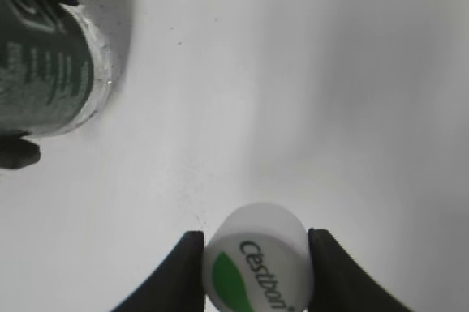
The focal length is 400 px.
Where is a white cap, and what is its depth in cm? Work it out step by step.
Location: (256, 265)
Edge pixels: (203, 266), (311, 266)
Span in pixels = 311 - 203 = 108 px
Actual span ≈ 2.7 cm
Depth = focal length · actual span / span in pixels = 400 · 2.7 / 108 = 10.0 cm
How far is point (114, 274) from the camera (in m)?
0.21
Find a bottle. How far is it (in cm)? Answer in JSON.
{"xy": [57, 60], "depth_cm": 13.6}
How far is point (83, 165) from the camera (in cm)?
19.6
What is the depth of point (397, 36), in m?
0.17
